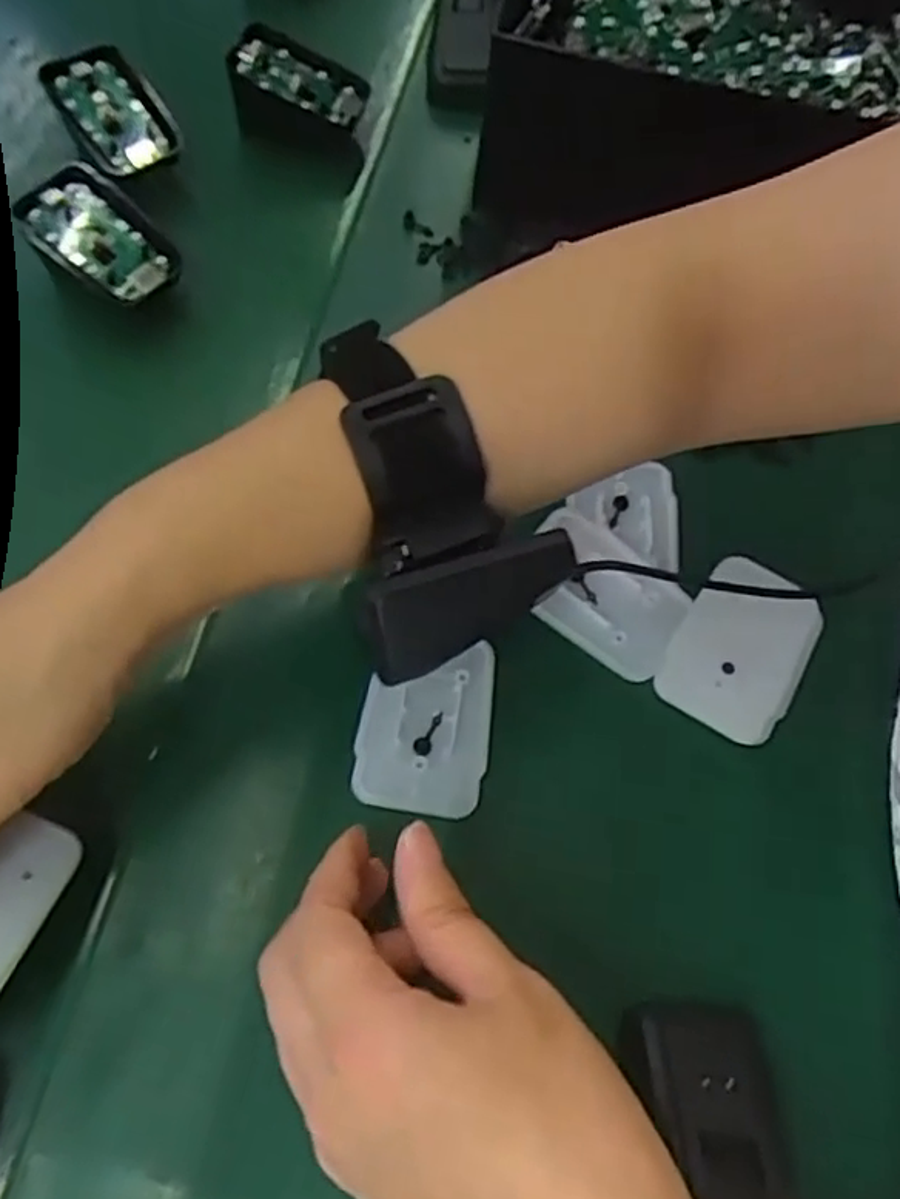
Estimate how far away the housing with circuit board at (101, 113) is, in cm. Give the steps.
Edges: (78, 53), (148, 171)
True size ≈ 6.8 cm
Size in the image = √((148 − 78)² + (171 − 53)²) = 137 px
Focal length ≈ 890 px
Distance from the camera = focal length × true size ÷ size in the image = 890 × 6.8 ÷ 137 = 44.2 cm
